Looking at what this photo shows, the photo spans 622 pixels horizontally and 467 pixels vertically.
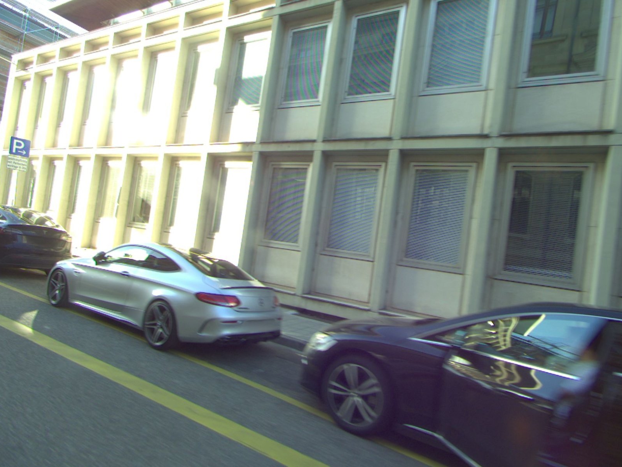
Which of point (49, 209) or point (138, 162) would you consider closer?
point (138, 162)

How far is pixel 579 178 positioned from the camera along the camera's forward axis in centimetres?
776

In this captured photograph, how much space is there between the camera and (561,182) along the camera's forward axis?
8.35 metres

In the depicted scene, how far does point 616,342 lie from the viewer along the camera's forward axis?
2819mm

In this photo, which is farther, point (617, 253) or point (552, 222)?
point (552, 222)

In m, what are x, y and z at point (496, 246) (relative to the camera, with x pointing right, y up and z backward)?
(3.66, -0.24, -7.67)

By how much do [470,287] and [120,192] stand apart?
11571mm

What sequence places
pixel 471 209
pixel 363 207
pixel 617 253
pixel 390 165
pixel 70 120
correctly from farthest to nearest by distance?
pixel 70 120 > pixel 363 207 > pixel 390 165 > pixel 471 209 > pixel 617 253

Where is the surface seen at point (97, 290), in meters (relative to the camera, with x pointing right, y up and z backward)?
(-3.34, -0.86, -5.93)

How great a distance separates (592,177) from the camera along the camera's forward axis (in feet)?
23.1

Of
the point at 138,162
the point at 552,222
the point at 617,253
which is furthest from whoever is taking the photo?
the point at 138,162

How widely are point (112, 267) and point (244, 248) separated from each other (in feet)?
14.9

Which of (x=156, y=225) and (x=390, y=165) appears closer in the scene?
(x=390, y=165)

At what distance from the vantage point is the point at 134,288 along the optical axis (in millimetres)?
5496

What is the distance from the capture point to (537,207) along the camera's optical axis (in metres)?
11.2

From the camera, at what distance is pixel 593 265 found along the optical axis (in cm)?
690

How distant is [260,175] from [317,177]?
75.4 inches

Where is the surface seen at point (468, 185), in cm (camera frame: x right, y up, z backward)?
(324, 95, -797)

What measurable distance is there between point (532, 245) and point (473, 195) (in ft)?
18.5

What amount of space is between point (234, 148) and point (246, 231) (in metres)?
2.33

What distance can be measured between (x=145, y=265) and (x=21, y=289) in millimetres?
4167

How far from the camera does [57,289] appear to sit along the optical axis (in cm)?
653

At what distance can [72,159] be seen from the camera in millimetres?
15462
